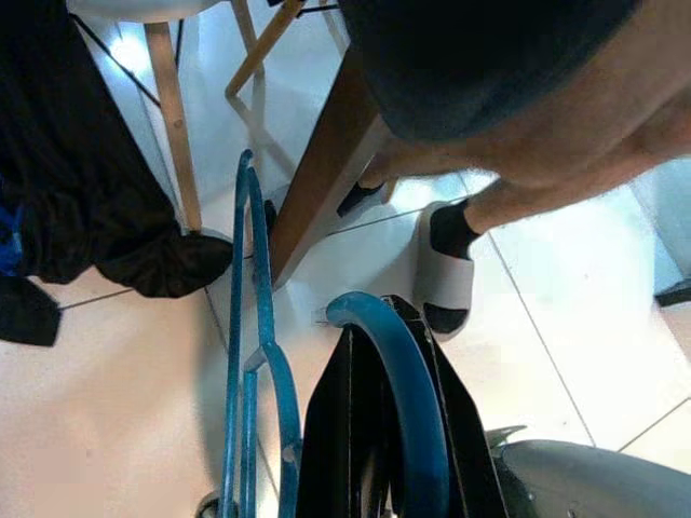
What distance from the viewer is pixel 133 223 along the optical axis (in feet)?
2.06

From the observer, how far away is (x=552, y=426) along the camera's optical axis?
2.554ft

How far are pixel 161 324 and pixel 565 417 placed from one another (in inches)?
28.18

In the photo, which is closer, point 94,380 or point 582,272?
point 94,380

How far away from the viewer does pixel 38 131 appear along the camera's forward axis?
0.47 meters

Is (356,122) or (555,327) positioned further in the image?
(555,327)

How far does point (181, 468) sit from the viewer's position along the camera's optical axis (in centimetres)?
60.4

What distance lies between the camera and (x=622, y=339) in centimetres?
92.4

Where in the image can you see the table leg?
[323, 162]

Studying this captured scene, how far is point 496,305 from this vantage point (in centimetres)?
85.8

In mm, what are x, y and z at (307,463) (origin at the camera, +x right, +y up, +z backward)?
(-7, -33, -70)

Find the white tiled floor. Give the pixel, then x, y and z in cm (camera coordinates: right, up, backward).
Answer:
(118, 367), at (-33.0, -15.7, -62.8)

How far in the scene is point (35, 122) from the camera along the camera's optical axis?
0.46 meters

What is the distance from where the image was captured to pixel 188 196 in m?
0.66

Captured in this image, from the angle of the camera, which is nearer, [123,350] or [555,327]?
[123,350]

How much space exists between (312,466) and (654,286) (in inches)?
47.19

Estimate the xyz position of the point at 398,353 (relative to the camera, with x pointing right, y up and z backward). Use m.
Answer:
(0.009, -0.016, -0.074)

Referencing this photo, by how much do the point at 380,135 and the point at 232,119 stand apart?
54.4cm

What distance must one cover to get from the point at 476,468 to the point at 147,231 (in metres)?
0.66
